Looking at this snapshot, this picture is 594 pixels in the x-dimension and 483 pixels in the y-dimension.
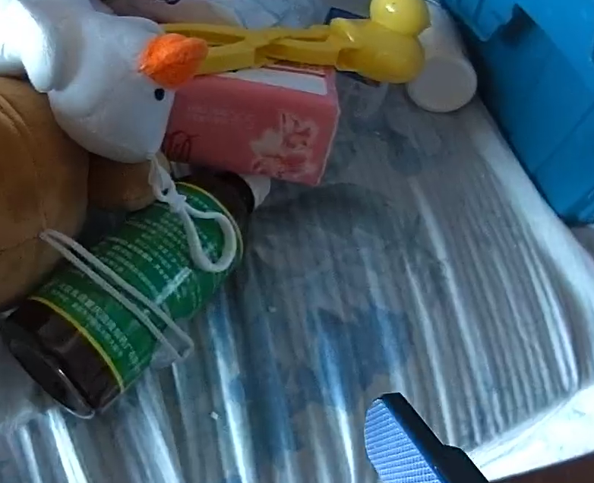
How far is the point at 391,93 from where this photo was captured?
31.3 cm

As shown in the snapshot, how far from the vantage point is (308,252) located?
242 millimetres

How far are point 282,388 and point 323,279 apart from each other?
6.0 centimetres

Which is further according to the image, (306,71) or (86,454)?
(306,71)

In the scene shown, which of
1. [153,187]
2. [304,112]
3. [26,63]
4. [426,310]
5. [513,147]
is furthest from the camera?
[513,147]

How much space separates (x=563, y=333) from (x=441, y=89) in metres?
0.177

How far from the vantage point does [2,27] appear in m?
0.125

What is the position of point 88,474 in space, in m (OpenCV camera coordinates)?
(-0.086, 0.103, 0.170)

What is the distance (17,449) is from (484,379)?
9.26 inches

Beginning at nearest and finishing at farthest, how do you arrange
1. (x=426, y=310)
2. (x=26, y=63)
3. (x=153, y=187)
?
(x=26, y=63) → (x=153, y=187) → (x=426, y=310)

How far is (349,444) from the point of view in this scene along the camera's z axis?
0.661 ft

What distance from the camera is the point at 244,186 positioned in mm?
215

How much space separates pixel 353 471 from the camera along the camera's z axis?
0.644 feet

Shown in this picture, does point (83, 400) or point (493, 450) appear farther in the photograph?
point (493, 450)

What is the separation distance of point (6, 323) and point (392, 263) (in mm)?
189

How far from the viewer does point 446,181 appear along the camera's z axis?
28.4cm

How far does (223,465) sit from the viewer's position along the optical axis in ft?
0.610

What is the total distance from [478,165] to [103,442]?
0.276 m

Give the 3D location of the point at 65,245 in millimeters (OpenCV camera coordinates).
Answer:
(-76, 1, 141)

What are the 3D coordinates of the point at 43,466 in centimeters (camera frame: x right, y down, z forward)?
(-10.7, 10.2, 16.6)

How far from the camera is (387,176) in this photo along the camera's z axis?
0.276 meters

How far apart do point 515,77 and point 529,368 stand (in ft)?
0.598

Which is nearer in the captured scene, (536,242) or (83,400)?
(83,400)
